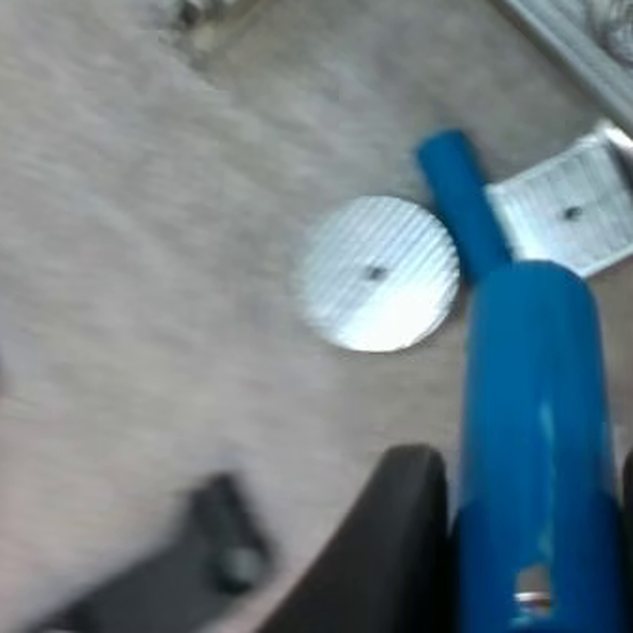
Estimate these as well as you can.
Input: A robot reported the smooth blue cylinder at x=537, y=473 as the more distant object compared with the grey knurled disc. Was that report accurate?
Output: no
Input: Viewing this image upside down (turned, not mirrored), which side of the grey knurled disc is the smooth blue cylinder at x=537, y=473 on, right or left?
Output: left
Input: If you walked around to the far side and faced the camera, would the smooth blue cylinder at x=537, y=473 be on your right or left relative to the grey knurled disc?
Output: left
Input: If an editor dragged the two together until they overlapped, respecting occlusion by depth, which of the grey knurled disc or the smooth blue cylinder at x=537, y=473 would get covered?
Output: the grey knurled disc
